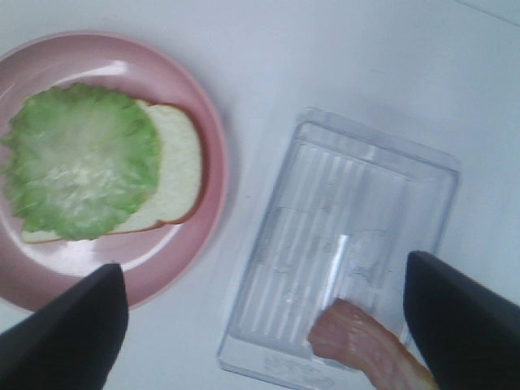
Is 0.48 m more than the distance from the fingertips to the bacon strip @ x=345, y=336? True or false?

true

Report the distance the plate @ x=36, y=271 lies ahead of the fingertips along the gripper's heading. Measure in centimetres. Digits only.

17.0

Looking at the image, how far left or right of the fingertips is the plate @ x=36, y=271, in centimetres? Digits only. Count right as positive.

-16.7

